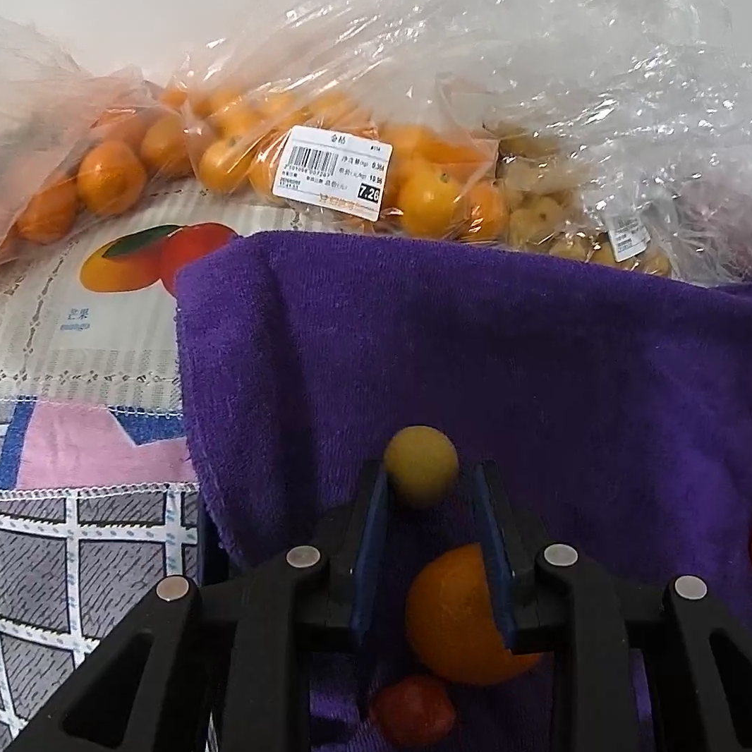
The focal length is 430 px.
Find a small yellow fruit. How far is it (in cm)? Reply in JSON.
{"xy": [418, 465], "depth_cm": 11.3}
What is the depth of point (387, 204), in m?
0.186
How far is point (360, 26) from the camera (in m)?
0.153
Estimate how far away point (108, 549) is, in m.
0.100
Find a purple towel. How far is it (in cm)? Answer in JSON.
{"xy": [508, 369], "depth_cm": 16.9}
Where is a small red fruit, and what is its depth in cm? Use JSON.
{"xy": [412, 711], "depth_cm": 8.4}
